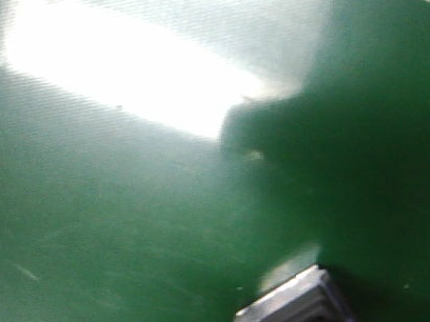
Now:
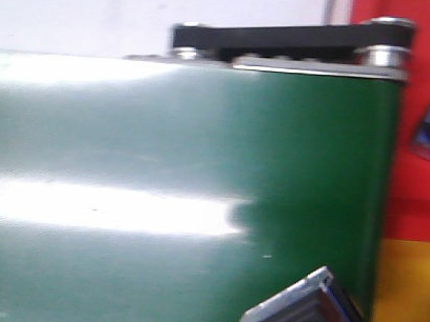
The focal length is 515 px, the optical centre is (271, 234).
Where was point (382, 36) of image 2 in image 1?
out of view
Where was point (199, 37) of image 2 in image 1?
out of view
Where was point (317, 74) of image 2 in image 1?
out of view
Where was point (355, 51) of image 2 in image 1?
out of view
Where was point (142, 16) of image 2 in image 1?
out of view
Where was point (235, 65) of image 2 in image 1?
out of view
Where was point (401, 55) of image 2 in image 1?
out of view
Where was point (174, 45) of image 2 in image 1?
out of view
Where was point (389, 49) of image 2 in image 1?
out of view
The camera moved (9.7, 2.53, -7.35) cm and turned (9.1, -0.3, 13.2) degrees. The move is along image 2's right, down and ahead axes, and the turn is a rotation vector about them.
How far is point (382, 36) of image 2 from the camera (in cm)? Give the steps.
Same point in image 1: out of view, so can't triangulate
Depth by eye ≈ 23.3 cm
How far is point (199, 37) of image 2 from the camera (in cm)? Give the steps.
Same point in image 1: out of view, so can't triangulate
Depth by eye ≈ 25.4 cm
